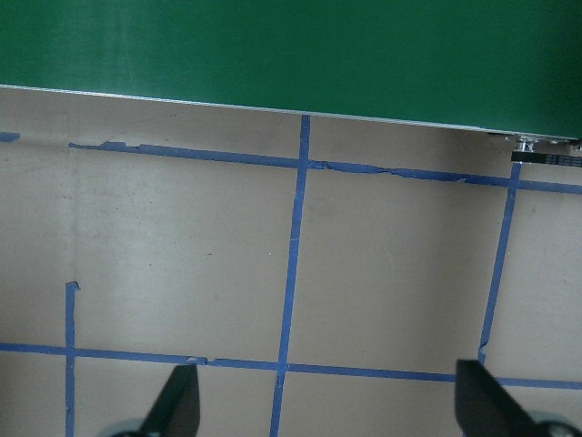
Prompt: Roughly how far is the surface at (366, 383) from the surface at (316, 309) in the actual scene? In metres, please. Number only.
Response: 0.114

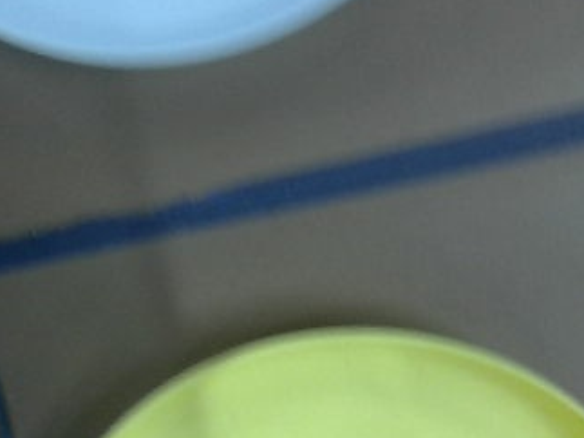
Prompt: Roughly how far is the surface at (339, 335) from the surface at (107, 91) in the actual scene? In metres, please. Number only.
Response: 0.100

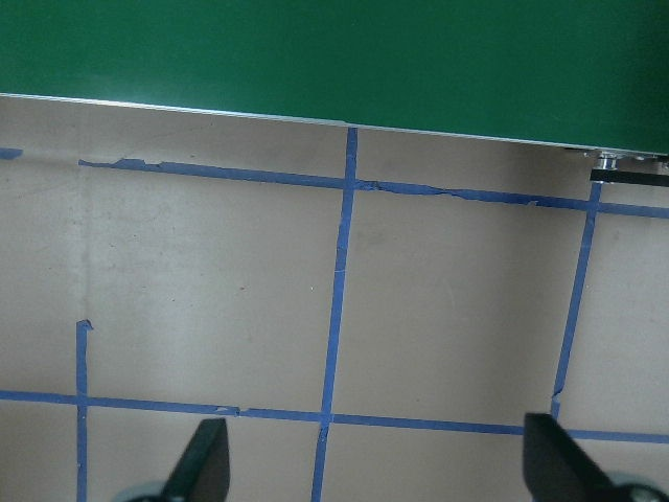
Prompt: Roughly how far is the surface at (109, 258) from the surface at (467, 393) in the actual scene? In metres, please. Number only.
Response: 0.383

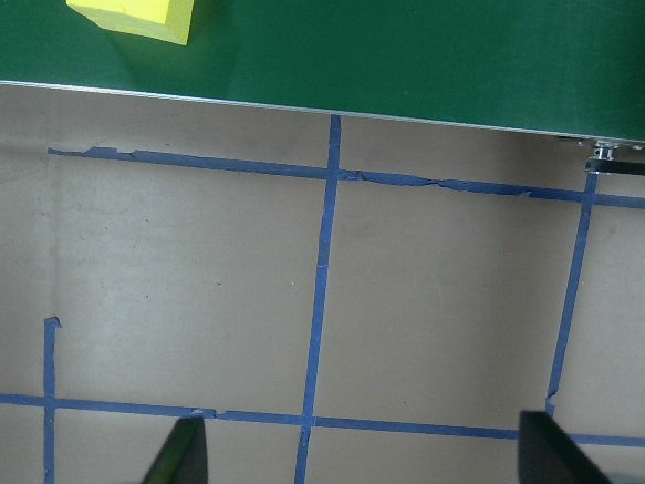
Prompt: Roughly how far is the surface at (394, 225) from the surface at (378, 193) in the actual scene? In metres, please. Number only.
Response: 0.033

